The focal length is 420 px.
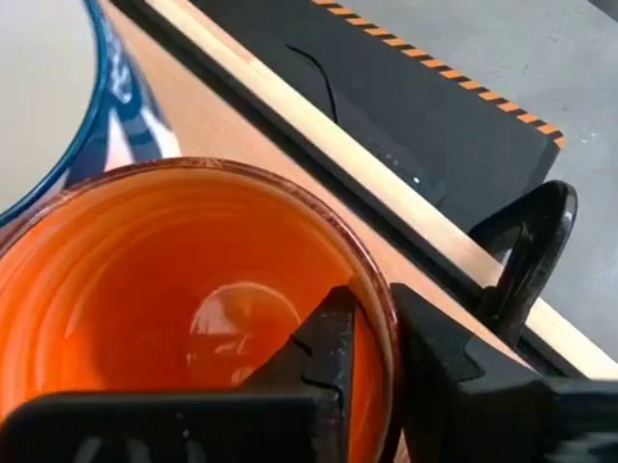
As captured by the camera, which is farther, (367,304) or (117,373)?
(117,373)

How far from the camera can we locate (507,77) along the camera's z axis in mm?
1182

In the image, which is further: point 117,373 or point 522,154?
point 522,154

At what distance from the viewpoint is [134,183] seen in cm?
9.7

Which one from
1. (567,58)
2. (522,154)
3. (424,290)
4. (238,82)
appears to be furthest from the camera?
(567,58)

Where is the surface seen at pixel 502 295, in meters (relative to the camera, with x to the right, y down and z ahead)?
(0.092, 0.030, 0.192)

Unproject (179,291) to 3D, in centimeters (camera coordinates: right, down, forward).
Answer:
(-4.0, 1.9, 13.3)

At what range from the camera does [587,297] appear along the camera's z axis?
1.019 meters

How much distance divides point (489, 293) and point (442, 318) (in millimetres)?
128

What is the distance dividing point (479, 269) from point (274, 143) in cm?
12.4

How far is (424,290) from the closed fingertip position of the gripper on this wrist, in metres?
0.087

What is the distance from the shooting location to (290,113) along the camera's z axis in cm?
22.0

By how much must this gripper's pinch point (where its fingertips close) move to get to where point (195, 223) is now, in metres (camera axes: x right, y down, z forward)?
(-0.048, -0.021, 0.007)

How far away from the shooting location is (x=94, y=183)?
9.4cm

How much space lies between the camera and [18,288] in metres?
0.097

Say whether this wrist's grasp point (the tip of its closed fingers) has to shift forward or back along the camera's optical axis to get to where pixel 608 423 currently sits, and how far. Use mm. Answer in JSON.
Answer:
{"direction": "back", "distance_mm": 74}

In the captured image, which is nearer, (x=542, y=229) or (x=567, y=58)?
(x=542, y=229)

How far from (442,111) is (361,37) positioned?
0.931 ft

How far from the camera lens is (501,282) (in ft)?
0.651

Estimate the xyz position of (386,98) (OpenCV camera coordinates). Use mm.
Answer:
(196, -333, 1036)

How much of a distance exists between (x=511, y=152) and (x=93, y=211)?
110.1 cm

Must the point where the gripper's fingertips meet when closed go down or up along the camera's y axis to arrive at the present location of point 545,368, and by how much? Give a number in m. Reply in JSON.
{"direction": "down", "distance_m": 0.050}

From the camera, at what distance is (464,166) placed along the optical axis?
1003 mm

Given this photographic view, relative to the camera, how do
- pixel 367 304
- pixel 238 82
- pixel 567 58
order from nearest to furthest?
pixel 367 304 → pixel 238 82 → pixel 567 58

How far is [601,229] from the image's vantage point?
1.068m

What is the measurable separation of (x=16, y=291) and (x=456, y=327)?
0.096 meters
